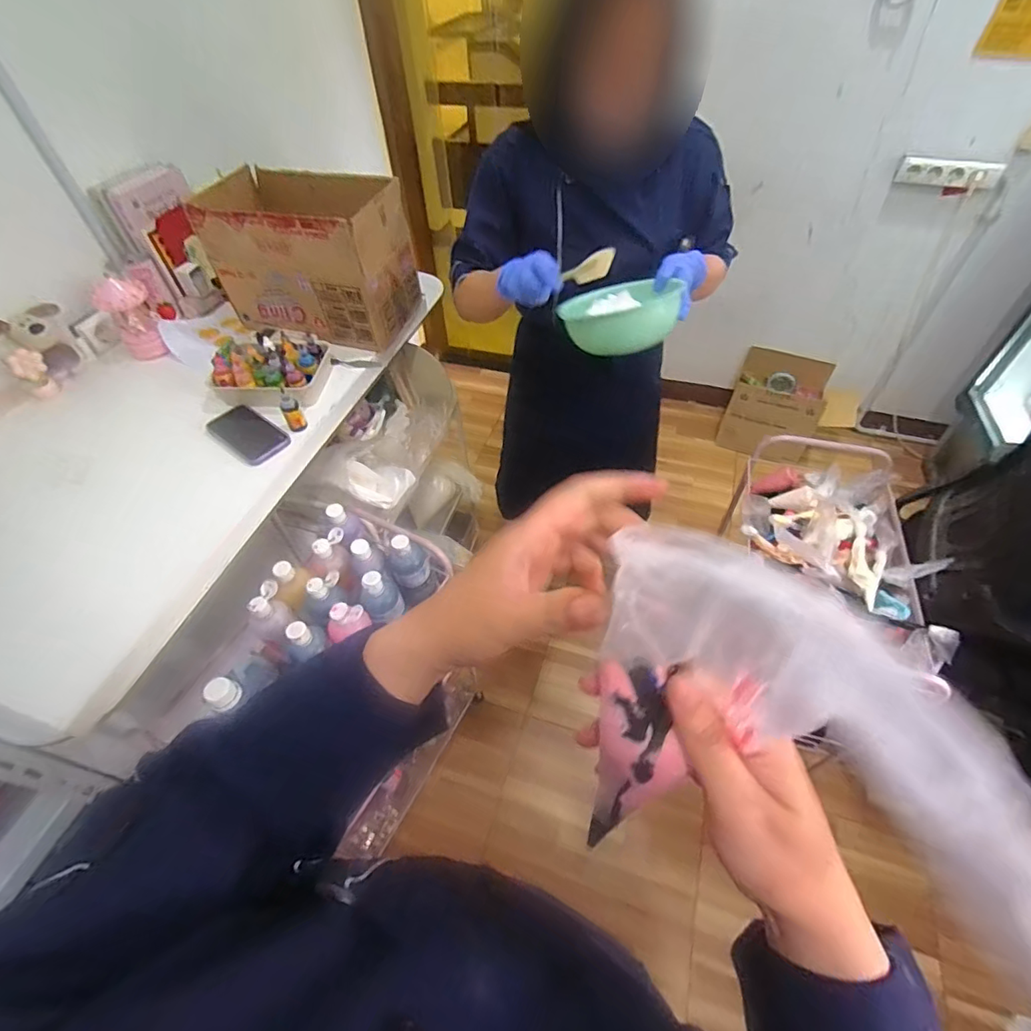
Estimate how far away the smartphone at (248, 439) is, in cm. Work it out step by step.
Opposite edges: (220, 414), (273, 456)
Physical span across the line of sight ≈ 11.7 cm
Span in pixels = √((273 - 220)² + (456 - 414)²) = 68 px
Focal length ≈ 510 px
Distance = focal length · physical span / span in pixels = 510 · 11.7 / 68 = 87.8 cm
